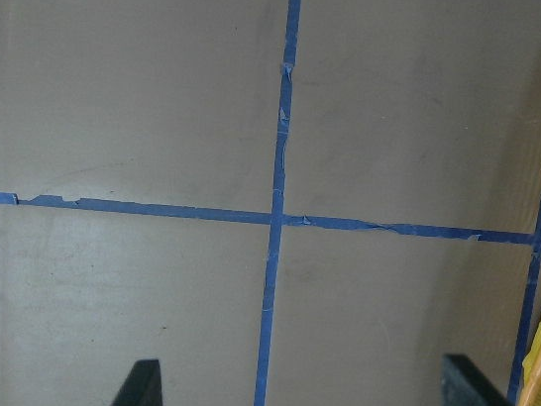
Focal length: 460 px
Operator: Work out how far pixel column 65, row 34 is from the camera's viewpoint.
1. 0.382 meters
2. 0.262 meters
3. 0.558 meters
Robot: 1. 0.382 meters
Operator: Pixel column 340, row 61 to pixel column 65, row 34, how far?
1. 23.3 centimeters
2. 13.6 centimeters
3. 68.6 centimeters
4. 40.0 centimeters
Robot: 1. 23.3 centimeters
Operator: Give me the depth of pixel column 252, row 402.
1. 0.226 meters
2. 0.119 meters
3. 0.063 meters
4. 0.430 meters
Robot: 4. 0.430 meters
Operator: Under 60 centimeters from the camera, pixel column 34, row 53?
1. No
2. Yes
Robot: 2. Yes
